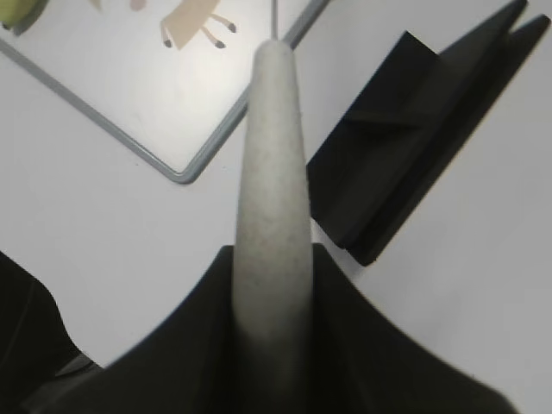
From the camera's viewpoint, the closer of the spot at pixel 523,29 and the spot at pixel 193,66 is the spot at pixel 523,29.
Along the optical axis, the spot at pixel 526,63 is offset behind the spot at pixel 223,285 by 23 cm.
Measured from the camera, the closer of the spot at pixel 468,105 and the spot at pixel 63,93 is the spot at pixel 468,105.
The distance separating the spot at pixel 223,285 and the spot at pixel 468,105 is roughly 16 cm.
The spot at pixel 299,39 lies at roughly 32 cm from the camera.
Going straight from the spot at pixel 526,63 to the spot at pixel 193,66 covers 25 cm.
